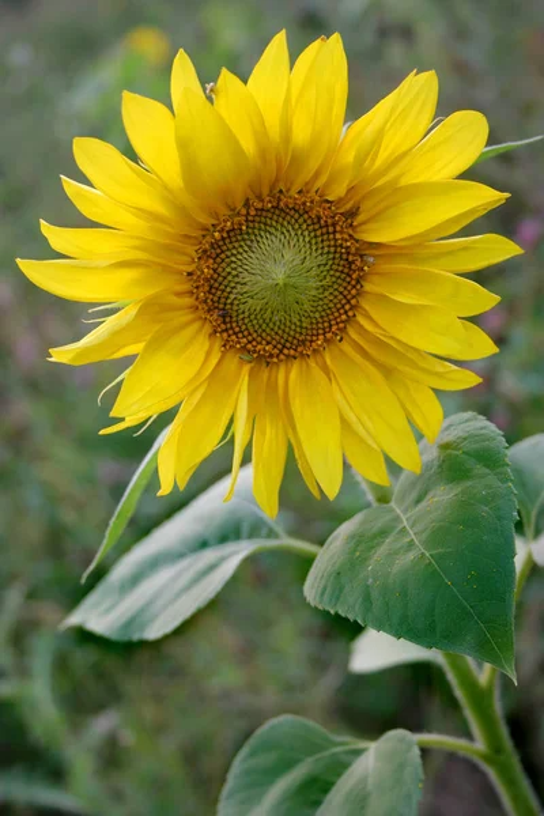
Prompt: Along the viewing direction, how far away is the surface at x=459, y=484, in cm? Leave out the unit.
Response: 39.5

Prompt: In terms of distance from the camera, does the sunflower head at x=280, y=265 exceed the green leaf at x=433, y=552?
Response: Yes

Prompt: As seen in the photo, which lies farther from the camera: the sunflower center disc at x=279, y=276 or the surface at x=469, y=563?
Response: sunflower center disc at x=279, y=276

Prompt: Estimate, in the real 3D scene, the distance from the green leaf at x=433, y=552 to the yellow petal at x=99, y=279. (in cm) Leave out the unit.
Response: 12.9

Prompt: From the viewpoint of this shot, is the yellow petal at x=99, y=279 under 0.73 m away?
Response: Yes

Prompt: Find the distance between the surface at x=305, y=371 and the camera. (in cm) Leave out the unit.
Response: 44.3

